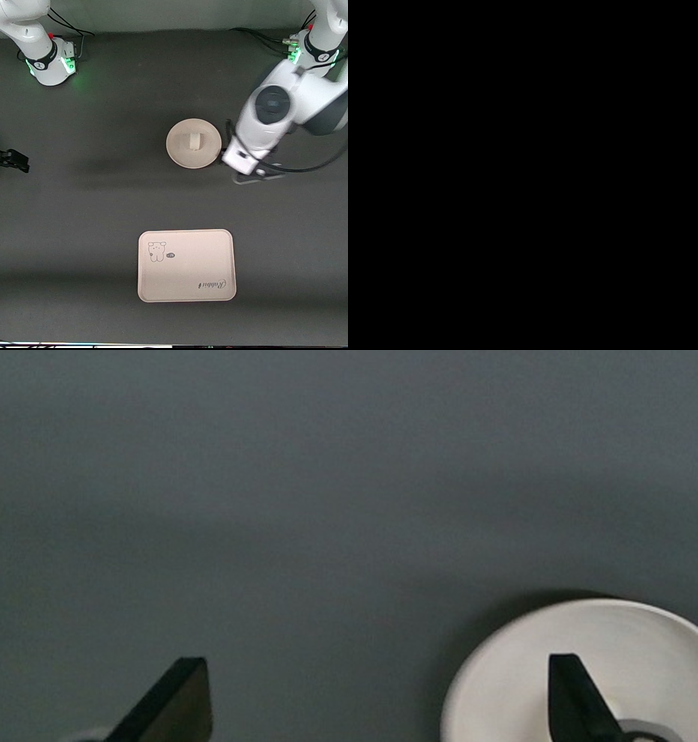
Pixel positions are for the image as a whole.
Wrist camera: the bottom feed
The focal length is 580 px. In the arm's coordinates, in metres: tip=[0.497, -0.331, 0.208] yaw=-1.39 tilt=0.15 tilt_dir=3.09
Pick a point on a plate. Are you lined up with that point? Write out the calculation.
Plate: at (668, 670)
Where the gripper would land: (413, 491)
Gap right in the image ≈ 0.175 m
Gap up in the image ≈ -0.129 m
Image right, in the arm's axes = (cos(yaw), sin(yaw)) = (cos(-1.39), sin(-1.39)) = (0.180, -0.984)
Image up, in the arm's axes = (-sin(yaw), cos(yaw)) = (0.984, 0.180)
Move = gap right × image right + gap up × image up = 0.175 × (0.180, -0.984) + (-0.129) × (0.984, 0.180) = (-0.095, -0.195) m
New position = tip + move = (0.497, -0.331) + (-0.095, -0.195) = (0.402, -0.526) m
Length of the move = √((-0.095)² + (-0.195)²) = 0.217 m
Lined up (within 0.02 m)? 0.217 ≥ 0.02, so no
